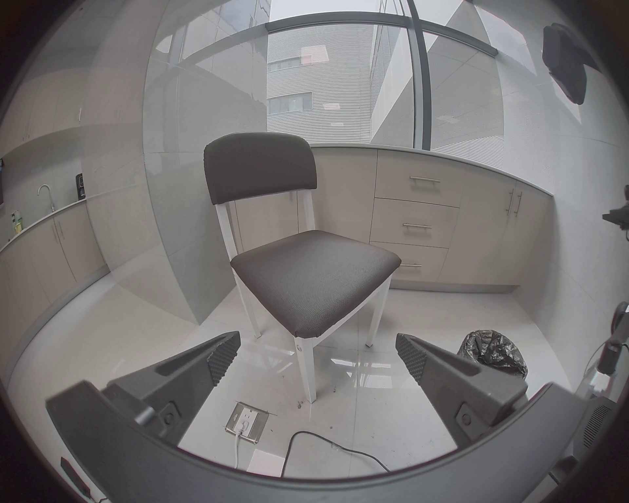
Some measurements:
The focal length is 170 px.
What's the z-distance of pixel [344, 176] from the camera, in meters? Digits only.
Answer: 0.738
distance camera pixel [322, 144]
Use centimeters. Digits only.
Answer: 68.8
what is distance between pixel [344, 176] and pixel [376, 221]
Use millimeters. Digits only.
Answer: 266
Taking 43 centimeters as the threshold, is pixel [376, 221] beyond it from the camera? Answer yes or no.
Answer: Yes.
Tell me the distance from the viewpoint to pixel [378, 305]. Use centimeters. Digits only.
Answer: 54.8
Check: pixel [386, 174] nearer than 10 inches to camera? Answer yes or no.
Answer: No.
